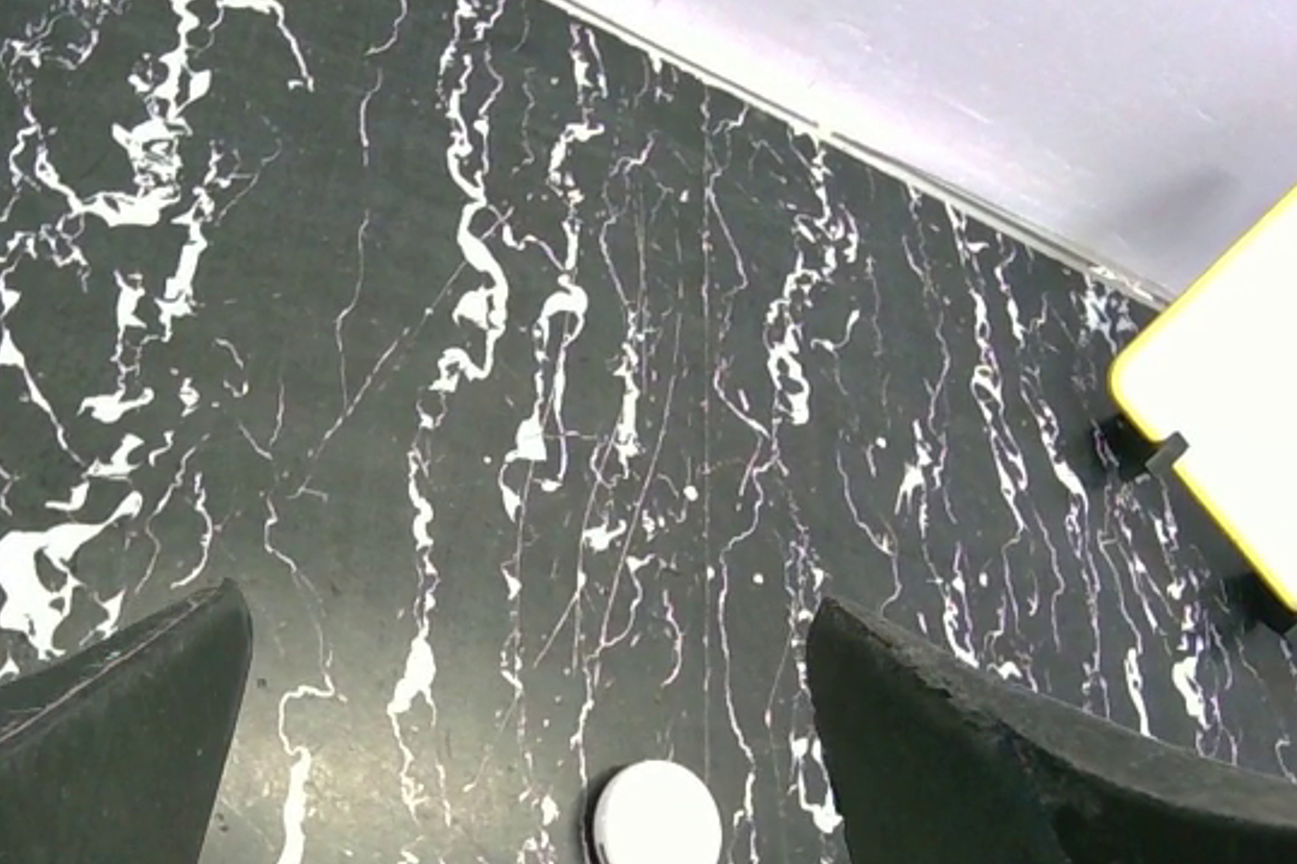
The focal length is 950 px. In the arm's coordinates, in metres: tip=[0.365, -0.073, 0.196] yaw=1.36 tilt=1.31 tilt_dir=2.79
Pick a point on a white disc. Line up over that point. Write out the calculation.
White disc: at (655, 812)
Going straight down, the gripper lands at: (250, 751)
Gap right in the picture ≈ 0.142 m
Gap up in the picture ≈ -0.013 m
Picture right, in the arm's axes = (cos(yaw), sin(yaw)) = (cos(1.36), sin(1.36)) = (0.209, 0.978)
Picture up, in the arm's axes = (-sin(yaw), cos(yaw)) = (-0.978, 0.209)
Move = gap right × picture right + gap up × picture up = 0.142 × (0.209, 0.978) + (-0.013) × (-0.978, 0.209) = (0.042, 0.136) m
Target = tip + move = (0.365, -0.073) + (0.042, 0.136) = (0.407, 0.063) m
Distance to move = √(0.042² + 0.136²) = 0.142 m
Lined up already (within 0.02 m)? 0.142 ≥ 0.02, so no
